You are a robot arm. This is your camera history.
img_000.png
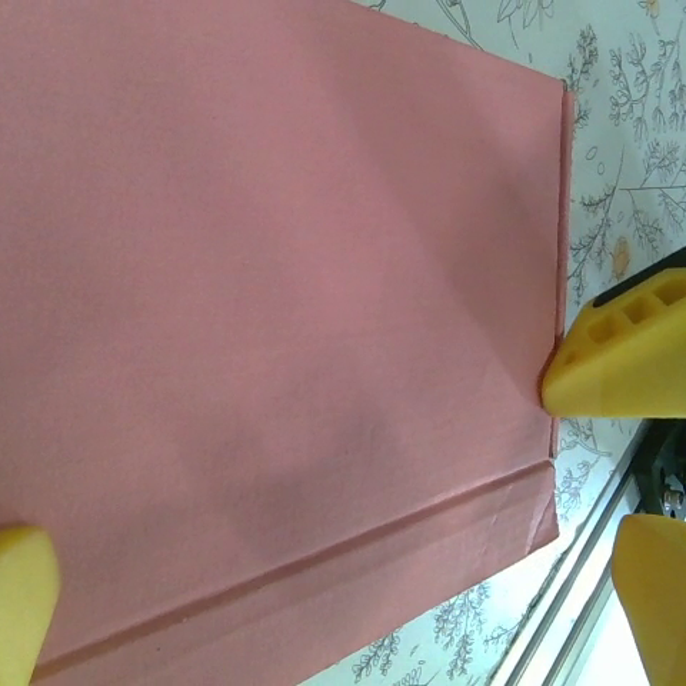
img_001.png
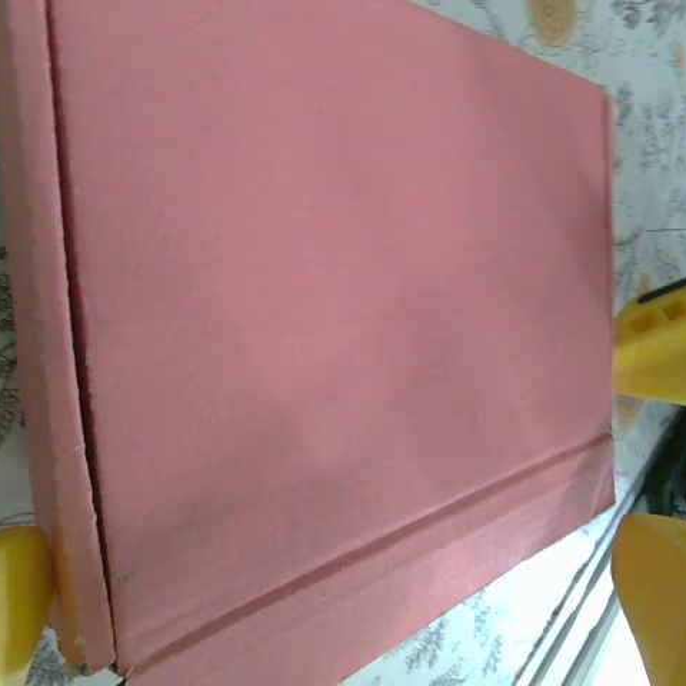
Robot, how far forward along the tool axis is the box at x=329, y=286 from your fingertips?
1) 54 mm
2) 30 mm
1) 54 mm
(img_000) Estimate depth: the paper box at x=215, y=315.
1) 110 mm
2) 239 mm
1) 110 mm
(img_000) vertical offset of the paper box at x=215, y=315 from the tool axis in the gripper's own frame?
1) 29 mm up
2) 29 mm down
1) 29 mm up
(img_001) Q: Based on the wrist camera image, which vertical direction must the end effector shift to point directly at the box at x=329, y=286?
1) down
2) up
2) up
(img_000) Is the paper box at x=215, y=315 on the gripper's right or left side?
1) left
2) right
1) left
